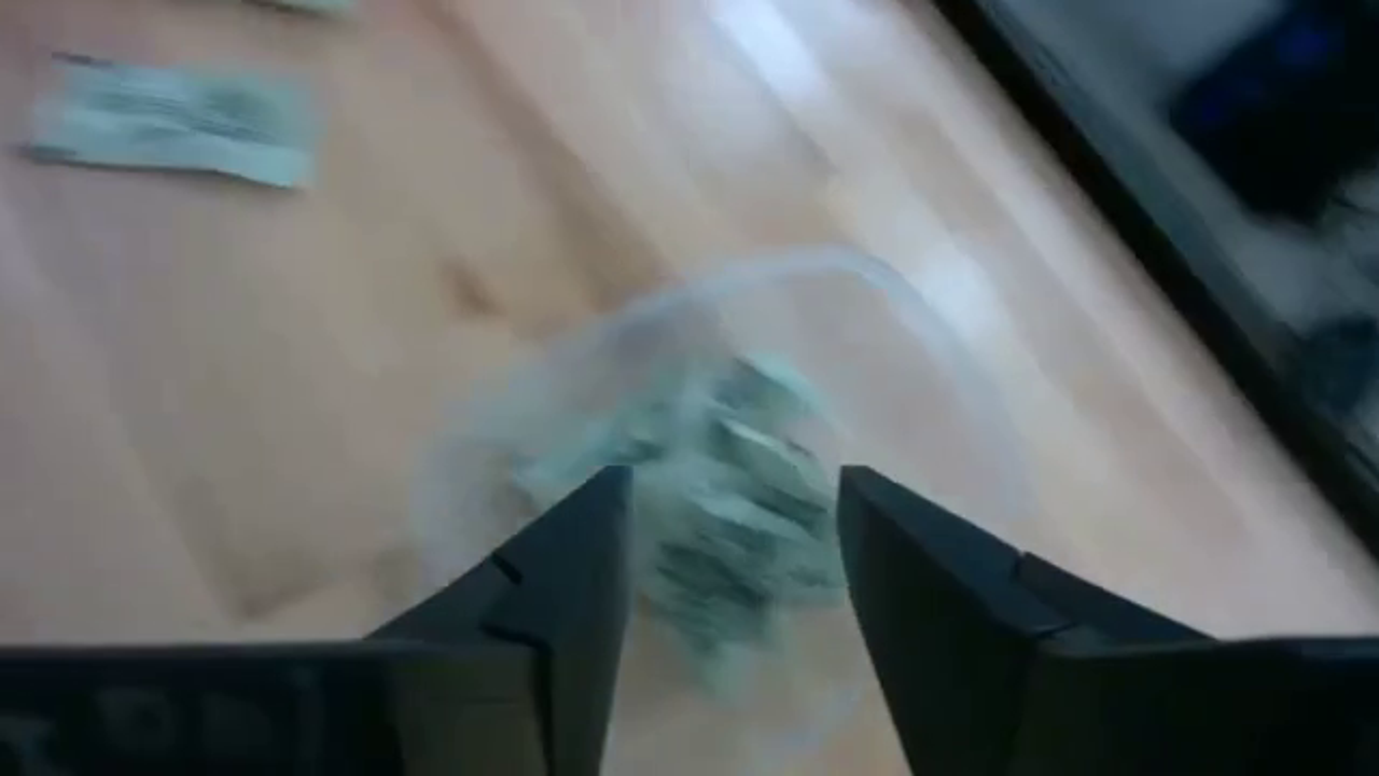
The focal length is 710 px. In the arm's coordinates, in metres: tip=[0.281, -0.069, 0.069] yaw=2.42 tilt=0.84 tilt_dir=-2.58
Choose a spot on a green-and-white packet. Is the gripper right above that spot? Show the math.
Green-and-white packet: at (132, 117)
Going straight down, the gripper lands at: (651, 571)
Gap right in the picture ≈ -0.138 m
Gap up in the picture ≈ 0.110 m
Picture right, in the arm's axes = (cos(yaw), sin(yaw)) = (cos(2.42), sin(2.42)) = (-0.751, 0.661)
Picture up, in the arm's axes = (-sin(yaw), cos(yaw)) = (-0.661, -0.751)
Move = gap right · picture right + gap up · picture up = -0.138 · (-0.751, 0.661) + 0.110 · (-0.661, -0.751) = (0.031, -0.174) m
Target = tip + move = (0.281, -0.069) + (0.031, -0.174) = (0.312, -0.243) m
Distance to move = √(0.031² + (-0.174)²) = 0.177 m
Lined up (within 0.02 m)? 0.177 ≥ 0.02, so no
